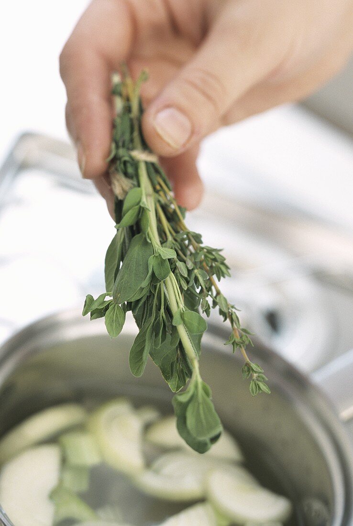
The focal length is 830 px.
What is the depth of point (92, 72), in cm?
45.1
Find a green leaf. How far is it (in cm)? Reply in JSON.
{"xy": [132, 269], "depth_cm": 28.8}
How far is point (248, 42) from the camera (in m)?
0.439
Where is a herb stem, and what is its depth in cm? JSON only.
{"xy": [157, 242], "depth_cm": 30.5}
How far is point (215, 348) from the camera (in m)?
0.401
